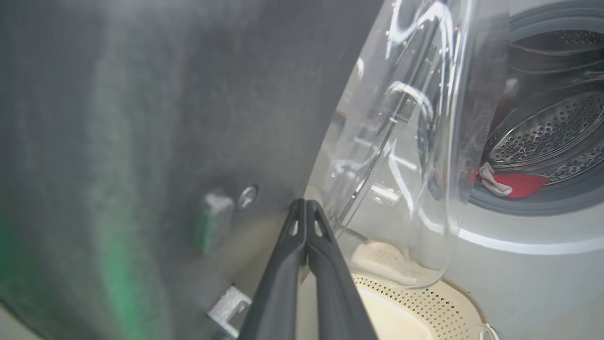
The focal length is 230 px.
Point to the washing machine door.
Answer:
[142,118]

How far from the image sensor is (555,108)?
1.661ft

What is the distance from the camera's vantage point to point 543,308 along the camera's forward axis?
15.72 inches
